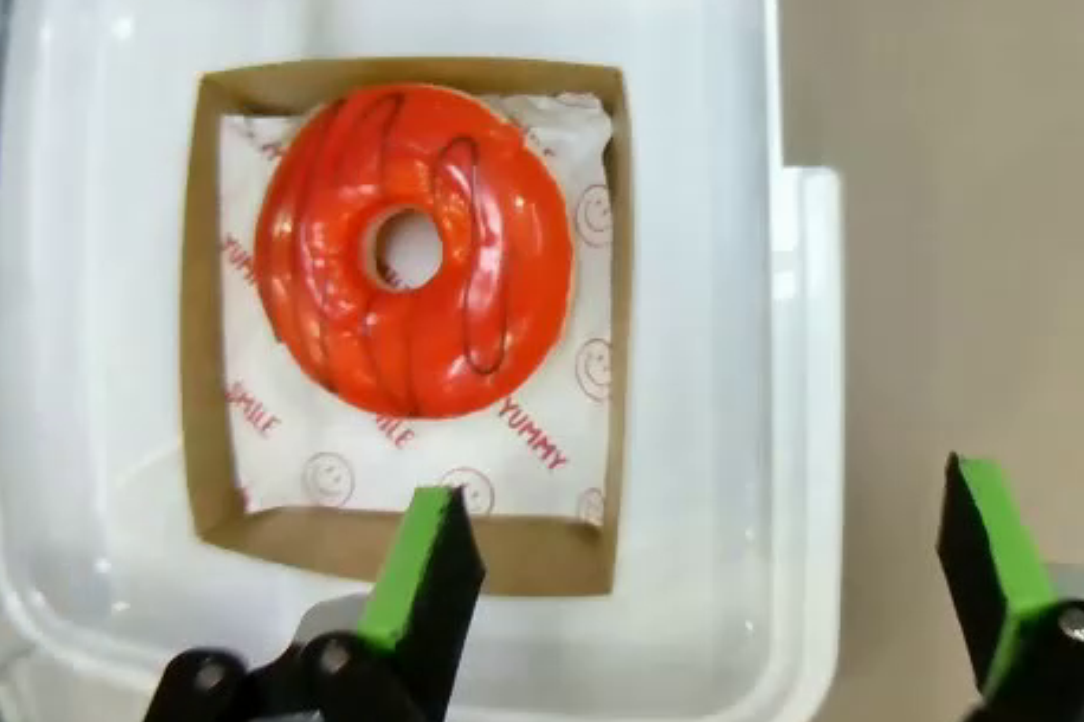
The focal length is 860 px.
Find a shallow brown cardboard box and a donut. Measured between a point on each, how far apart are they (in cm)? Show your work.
Shallow brown cardboard box: at (538, 555), depth: about 23.5 cm
Donut: at (439, 351), depth: about 21.6 cm
Difference in the image plane: about 6.6 cm
Depth difference = 23.5 - 21.6 = 1.9 cm
Distance = sqrt(difference in the image plane^2 + depth difference^2) = sqrt(6.6^2 + 1.9^2) = 6.9 cm
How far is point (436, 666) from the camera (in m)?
0.106
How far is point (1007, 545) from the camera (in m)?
0.109
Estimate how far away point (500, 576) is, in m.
0.227
